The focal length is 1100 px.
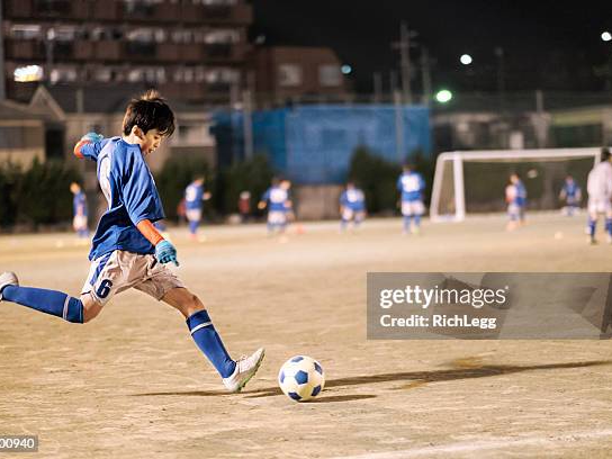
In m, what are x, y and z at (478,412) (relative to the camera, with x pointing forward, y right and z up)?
(6.35, 1.00, -1.06)

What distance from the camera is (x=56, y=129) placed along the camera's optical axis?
180 feet

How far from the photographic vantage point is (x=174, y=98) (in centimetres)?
6455

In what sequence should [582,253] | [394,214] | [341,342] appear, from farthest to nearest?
[394,214] > [582,253] > [341,342]

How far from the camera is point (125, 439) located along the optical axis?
5.84 meters

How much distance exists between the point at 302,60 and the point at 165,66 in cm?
868

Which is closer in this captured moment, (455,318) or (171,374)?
(171,374)

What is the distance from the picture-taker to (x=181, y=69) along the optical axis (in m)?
66.1

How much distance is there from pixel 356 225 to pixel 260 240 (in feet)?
27.3

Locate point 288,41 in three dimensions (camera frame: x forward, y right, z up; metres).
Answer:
(72.00, -1.14, 12.33)

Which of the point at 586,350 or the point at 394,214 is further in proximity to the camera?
the point at 394,214

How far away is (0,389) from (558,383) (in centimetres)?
380

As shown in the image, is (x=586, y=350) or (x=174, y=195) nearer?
(x=586, y=350)

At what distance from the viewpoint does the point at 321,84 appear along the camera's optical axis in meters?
70.1

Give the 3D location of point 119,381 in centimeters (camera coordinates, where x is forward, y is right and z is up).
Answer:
(783, -132, -108)

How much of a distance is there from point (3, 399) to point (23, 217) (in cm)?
3964

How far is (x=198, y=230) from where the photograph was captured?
41871 mm

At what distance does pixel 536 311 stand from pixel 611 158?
1119cm

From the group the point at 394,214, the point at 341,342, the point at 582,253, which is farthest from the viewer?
the point at 394,214

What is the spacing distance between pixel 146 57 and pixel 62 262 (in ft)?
140

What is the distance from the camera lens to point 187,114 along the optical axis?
5662cm

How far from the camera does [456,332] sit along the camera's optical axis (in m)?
10.1

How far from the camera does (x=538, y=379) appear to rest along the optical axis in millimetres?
7533
